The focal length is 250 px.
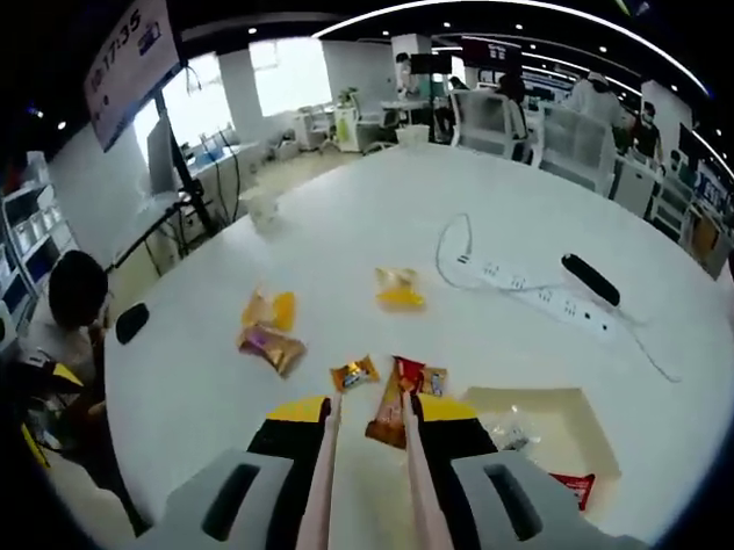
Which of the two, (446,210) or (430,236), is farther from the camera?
(446,210)

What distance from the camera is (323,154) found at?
3.778m

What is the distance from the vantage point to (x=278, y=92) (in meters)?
3.574

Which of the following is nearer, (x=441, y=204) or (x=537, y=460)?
(x=537, y=460)

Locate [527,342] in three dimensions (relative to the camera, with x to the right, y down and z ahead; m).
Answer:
(0.176, 0.073, 0.220)

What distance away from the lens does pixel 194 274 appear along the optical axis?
40.5 centimetres

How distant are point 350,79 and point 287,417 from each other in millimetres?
6242

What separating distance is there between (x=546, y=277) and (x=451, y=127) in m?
4.087

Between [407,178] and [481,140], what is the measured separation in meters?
1.383

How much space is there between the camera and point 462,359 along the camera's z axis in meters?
0.224

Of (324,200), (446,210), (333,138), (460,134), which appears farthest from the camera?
(333,138)

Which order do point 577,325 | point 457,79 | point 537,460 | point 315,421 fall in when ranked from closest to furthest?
point 315,421, point 537,460, point 577,325, point 457,79

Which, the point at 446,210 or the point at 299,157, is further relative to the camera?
the point at 299,157

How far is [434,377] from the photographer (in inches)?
8.11

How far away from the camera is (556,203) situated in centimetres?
43.3

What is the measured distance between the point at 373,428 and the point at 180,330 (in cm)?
32.7

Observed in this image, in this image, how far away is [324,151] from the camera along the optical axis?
394.2 centimetres

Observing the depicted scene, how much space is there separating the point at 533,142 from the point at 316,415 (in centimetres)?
205.0

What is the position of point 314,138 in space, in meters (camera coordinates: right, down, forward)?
(-0.974, -2.503, 3.937)

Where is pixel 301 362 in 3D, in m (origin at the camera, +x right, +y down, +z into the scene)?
(-0.071, 0.094, 0.245)

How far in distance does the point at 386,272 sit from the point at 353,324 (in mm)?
77

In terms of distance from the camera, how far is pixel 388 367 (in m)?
0.231

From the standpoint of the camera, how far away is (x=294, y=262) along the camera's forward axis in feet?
1.235
